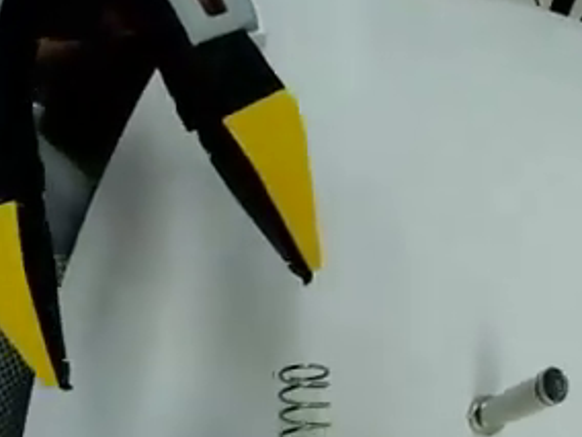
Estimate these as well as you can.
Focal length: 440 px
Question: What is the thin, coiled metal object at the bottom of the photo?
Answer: A spring

Question: What's the camera's distance to the point at column 111, row 284 in cm?
Answer: 19.7

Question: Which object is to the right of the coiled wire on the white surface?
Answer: A silvery metal cylinder with a dark end is to its right.

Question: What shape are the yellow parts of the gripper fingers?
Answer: They are long and taper towards the tips.

Question: What is the depth value of the point at column 568, row 239 in cm?
Answer: 20.5

Question: Depth of the bare metal pin at column 517, row 403 from the viewer in cm?
Answer: 12.1

